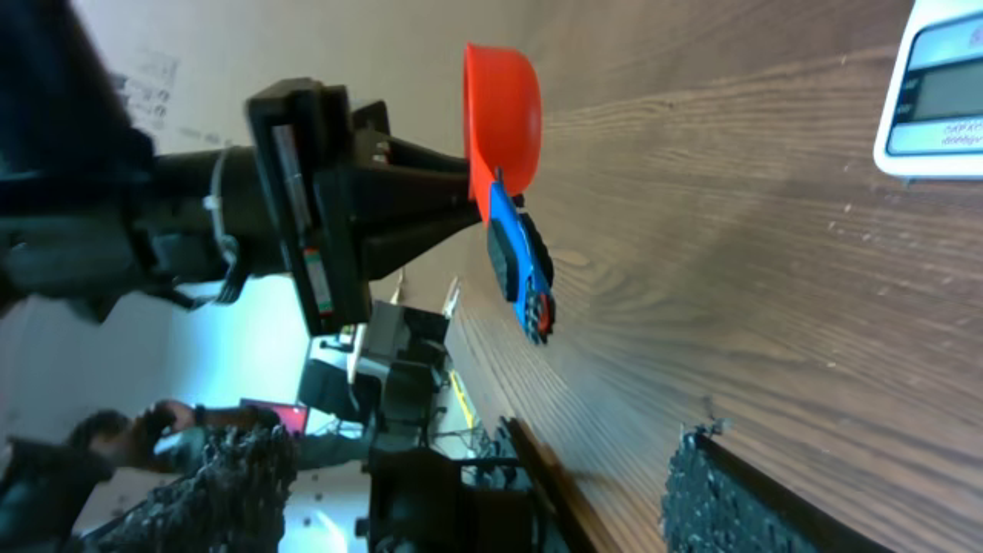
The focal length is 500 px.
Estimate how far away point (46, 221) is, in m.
0.180
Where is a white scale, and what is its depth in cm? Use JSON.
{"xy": [930, 132], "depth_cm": 21.0}
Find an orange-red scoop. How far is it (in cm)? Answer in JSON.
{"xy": [503, 106], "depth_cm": 18.4}
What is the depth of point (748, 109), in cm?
33.4
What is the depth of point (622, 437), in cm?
38.1
